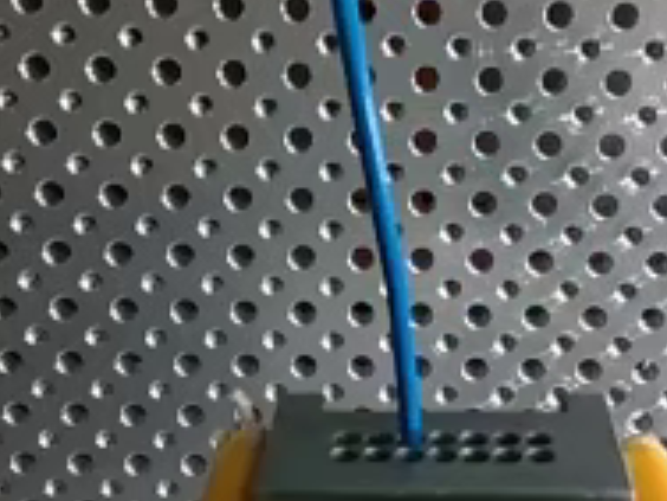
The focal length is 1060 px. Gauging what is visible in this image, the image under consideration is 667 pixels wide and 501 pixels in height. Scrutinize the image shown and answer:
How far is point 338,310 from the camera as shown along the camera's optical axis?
36.4cm

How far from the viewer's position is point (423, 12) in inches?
13.14

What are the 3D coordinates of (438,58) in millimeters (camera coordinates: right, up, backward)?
(33, 59, -334)

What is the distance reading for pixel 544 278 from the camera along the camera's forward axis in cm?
35.6

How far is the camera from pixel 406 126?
0.342 meters

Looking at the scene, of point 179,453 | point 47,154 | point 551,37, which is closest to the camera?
point 551,37

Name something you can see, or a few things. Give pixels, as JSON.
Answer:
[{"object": "blue cable", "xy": [374, 165]}, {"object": "grey connector", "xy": [441, 477]}]

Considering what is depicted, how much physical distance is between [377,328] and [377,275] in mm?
20

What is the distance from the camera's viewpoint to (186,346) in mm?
372

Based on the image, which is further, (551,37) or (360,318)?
(360,318)

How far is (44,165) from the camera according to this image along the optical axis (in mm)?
353

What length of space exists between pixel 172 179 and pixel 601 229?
0.463 ft

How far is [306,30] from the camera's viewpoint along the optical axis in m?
0.333

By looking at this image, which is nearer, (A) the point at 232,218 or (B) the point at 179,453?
(A) the point at 232,218

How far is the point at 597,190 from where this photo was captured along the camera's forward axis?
345mm

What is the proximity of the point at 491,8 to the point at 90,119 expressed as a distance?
13.0 cm

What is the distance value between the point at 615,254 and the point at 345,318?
94 millimetres

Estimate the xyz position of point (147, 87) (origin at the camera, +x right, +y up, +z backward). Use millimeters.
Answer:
(-57, 50, -343)
